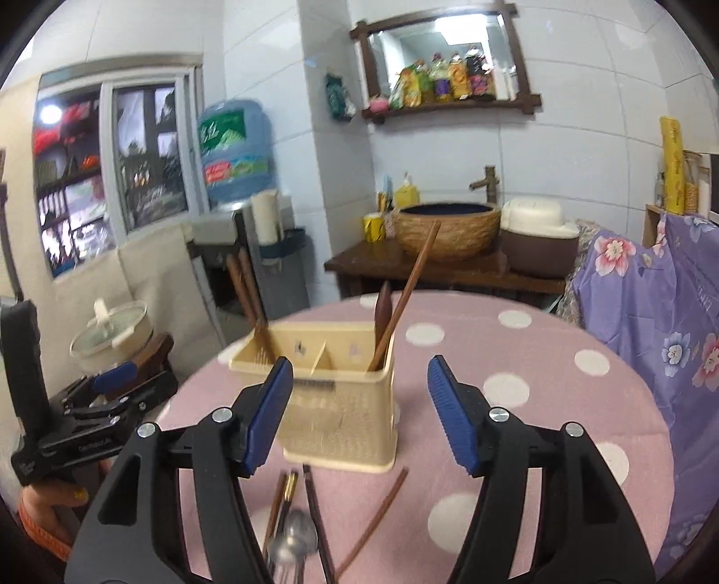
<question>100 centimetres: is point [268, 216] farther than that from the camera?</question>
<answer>no</answer>
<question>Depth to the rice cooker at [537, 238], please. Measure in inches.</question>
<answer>22.3 inches</answer>
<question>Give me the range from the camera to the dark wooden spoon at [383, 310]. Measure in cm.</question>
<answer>23.5 centimetres</answer>
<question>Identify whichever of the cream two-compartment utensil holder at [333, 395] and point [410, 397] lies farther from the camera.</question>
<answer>point [410, 397]</answer>
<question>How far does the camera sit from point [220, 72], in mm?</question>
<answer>885 millimetres</answer>
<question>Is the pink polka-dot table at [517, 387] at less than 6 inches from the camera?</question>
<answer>no</answer>
